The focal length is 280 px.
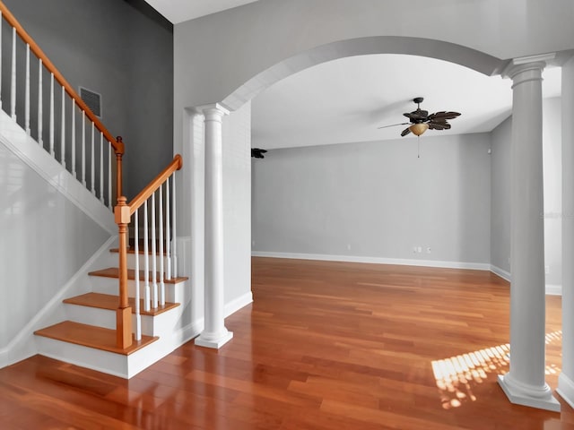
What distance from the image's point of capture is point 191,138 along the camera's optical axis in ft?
8.57

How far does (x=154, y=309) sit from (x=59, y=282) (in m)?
0.94

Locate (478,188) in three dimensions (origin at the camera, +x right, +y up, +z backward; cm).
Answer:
(410, 57, -603)

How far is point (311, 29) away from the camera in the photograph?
2.13m

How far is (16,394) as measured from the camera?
5.77 ft

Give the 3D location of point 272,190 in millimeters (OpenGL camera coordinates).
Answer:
(-403, 671, -7660)

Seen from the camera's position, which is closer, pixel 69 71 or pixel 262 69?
pixel 262 69

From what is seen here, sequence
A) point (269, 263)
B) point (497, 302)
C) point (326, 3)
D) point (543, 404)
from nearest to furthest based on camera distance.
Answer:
point (543, 404) < point (326, 3) < point (497, 302) < point (269, 263)

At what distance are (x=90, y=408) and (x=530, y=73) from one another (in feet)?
10.9

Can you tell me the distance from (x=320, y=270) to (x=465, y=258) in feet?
10.6

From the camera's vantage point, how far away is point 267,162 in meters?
7.67

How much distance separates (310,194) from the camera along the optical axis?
7273 millimetres

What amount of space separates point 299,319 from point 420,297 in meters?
1.89

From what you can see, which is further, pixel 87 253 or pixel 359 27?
pixel 87 253

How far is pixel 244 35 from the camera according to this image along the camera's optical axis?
2.34 m

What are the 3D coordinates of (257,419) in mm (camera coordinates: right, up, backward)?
(-162, -1138, -1563)

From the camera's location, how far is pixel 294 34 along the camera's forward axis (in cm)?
219

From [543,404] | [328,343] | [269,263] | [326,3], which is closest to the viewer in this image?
[543,404]

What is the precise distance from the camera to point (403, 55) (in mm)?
3047

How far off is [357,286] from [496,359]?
238 cm

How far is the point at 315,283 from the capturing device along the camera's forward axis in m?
4.73

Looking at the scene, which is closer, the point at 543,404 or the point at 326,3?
the point at 543,404

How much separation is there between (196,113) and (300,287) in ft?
9.86
